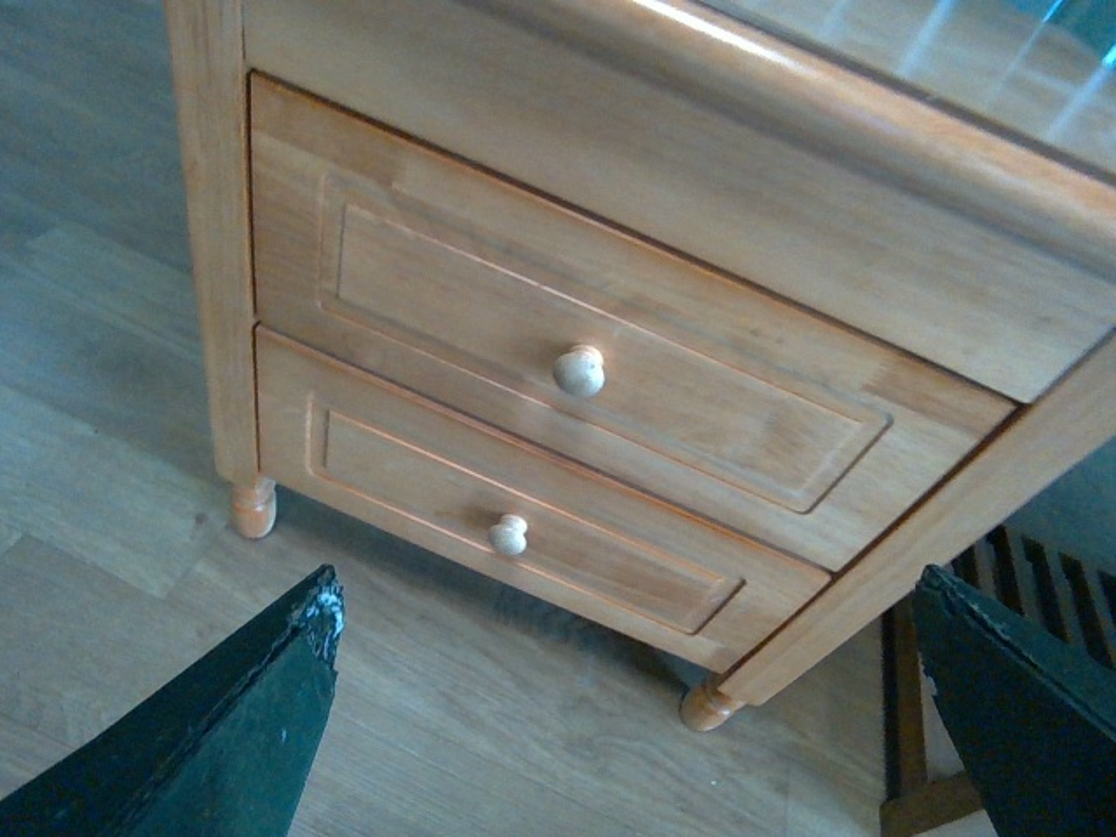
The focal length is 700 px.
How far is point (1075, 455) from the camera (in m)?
0.308
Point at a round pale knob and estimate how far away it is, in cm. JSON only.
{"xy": [579, 370], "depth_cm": 33.3}
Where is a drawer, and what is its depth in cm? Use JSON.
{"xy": [346, 436], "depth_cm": 44.9}
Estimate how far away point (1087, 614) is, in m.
0.744
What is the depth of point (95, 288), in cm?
73.6
